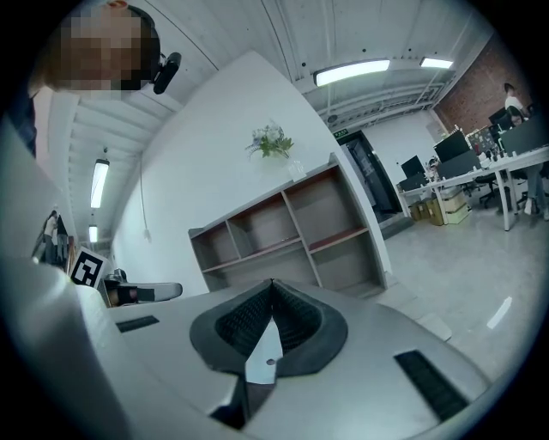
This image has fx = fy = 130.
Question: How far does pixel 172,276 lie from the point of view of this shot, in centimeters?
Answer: It's roughly 99.1 cm from the lens.

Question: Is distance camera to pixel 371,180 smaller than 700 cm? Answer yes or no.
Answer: Yes.

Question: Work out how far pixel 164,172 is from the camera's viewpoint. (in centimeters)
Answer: Pixel 164,172 sits about 102.7 cm away.

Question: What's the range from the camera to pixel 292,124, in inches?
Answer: Around 25.5 in.

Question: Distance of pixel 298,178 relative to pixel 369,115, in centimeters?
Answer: It's about 406.9 cm.

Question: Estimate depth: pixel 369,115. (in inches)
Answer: 97.8 in or so.

